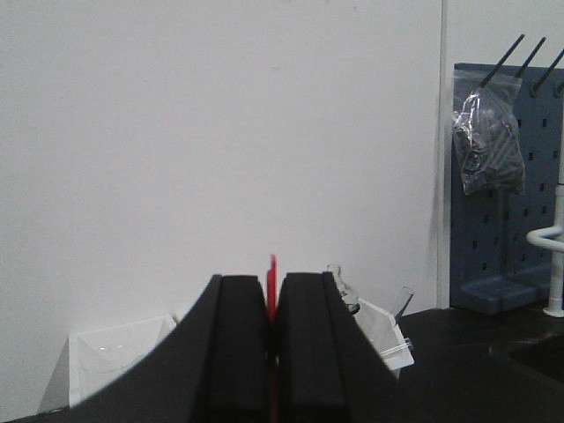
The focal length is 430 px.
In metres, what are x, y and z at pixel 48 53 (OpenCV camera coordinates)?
(-0.330, -0.206, 0.647)

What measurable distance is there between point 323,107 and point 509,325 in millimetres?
613

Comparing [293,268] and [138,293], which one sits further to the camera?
[293,268]

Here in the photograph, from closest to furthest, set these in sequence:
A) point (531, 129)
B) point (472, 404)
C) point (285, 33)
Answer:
1. point (472, 404)
2. point (285, 33)
3. point (531, 129)

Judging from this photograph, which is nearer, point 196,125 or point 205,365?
point 205,365

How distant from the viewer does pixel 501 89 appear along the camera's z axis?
1.001m

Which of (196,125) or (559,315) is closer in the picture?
(196,125)

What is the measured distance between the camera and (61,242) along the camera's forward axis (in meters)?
0.677

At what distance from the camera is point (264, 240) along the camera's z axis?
2.716 ft

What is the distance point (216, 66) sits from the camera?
2.478 feet

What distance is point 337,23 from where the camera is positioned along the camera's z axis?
0.852 metres

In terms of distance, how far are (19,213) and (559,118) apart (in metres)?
1.245

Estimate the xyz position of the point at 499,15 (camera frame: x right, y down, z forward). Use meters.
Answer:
(0.539, -0.419, 1.031)

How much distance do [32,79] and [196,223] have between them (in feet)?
1.096

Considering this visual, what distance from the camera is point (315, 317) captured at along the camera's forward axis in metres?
0.092

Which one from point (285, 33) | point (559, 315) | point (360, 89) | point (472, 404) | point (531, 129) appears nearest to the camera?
point (472, 404)

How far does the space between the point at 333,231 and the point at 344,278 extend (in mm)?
108

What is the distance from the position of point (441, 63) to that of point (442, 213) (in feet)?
1.126

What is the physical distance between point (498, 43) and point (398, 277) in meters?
0.605

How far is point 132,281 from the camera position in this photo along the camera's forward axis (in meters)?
0.728

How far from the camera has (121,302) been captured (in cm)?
72.4

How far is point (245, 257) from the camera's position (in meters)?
0.814

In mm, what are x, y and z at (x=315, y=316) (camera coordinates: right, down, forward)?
(10, 27, 93)
